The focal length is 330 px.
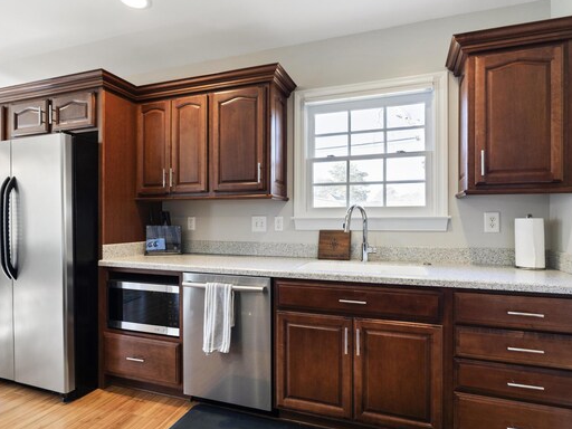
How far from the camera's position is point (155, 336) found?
222 cm

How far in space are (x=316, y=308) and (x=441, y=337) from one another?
0.65 metres

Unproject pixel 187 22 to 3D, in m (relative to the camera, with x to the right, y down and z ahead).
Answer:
(-0.71, -1.38, 2.43)

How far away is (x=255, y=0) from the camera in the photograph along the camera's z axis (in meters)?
2.18

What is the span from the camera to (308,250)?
2.55 m

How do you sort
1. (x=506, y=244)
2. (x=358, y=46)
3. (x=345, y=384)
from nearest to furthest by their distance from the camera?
(x=345, y=384), (x=506, y=244), (x=358, y=46)

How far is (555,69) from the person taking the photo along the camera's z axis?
5.79 ft

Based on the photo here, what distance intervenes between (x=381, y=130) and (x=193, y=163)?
4.72 feet

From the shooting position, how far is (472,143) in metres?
1.91

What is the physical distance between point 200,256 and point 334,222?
1.12m

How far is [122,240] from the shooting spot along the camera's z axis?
2.57 meters

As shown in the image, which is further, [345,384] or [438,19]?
[438,19]

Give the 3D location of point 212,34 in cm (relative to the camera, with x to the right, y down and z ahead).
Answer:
(-56, -138, 257)

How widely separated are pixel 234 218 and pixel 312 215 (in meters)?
0.68

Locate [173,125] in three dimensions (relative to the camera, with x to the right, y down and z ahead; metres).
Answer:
(-0.87, -0.69, 2.60)

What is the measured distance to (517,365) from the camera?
4.97 ft

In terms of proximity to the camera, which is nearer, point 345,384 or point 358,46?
point 345,384

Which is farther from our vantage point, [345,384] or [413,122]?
[413,122]

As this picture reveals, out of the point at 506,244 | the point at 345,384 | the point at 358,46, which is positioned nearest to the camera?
the point at 345,384

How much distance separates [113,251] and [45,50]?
1.92 m

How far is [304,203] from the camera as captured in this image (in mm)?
2596

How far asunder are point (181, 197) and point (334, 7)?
1719 millimetres

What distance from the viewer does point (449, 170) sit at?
2252 millimetres
